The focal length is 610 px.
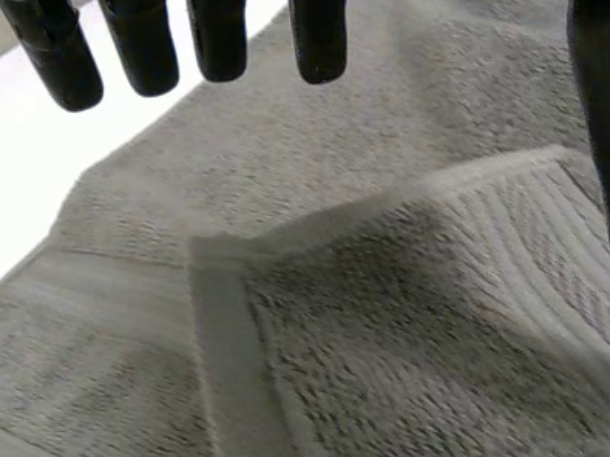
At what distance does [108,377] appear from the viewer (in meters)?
0.231

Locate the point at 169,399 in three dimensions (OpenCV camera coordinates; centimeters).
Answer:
(-4.8, 6.1, 21.4)

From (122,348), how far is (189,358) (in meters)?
0.033

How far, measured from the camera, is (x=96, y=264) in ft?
0.920

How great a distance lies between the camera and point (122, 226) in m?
0.290

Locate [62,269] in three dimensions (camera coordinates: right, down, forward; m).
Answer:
(-0.113, 0.019, 0.288)

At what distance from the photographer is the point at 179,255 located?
265 millimetres

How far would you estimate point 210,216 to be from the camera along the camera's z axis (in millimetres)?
278

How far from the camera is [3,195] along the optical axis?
1.336ft

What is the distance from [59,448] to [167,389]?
4.2 cm

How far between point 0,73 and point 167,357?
0.502m

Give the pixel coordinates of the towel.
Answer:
[423,400]

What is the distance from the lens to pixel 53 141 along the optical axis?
45.1 cm

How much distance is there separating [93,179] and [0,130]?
227 millimetres

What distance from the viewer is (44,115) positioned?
1.634 ft
